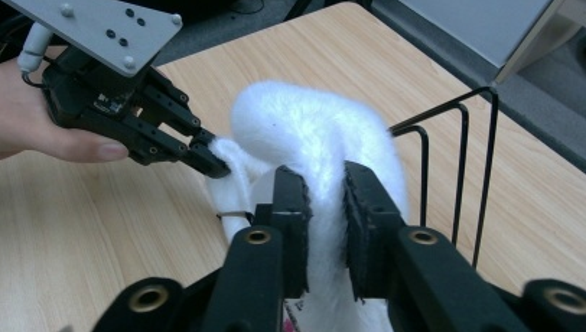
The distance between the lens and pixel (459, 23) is 132.2 centimeters.
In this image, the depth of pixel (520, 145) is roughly 38.5 centimeters.
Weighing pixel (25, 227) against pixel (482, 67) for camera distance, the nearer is pixel (25, 227).
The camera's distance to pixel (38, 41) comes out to 17.7 centimeters.
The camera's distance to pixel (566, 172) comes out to 36.4 centimeters.
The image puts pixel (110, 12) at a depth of 16.8 centimeters.
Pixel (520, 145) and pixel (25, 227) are 55.7 centimeters apart.
